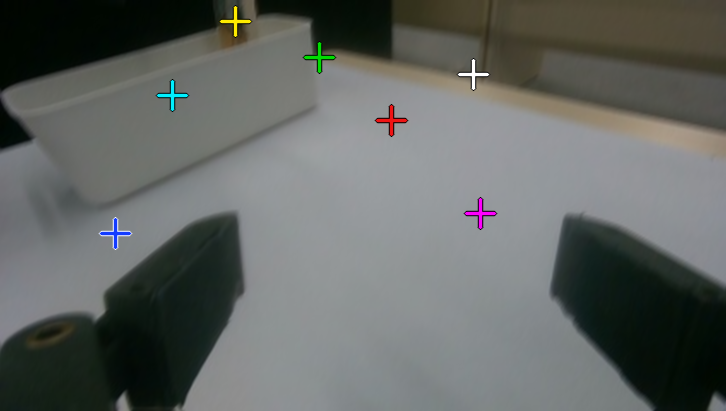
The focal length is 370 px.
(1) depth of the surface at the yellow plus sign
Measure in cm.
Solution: 39.4
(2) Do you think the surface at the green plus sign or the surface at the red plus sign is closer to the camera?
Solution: surface at the red plus sign
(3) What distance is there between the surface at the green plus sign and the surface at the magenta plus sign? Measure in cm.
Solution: 51.0
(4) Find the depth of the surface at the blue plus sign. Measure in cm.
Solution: 30.0
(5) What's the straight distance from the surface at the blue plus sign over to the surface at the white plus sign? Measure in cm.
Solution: 233.1
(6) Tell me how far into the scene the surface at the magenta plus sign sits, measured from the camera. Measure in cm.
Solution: 28.0
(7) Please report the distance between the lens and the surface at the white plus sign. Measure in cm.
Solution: 229.0
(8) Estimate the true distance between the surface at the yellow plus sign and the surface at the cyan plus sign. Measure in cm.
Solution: 12.5
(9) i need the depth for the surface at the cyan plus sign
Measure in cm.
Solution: 32.5
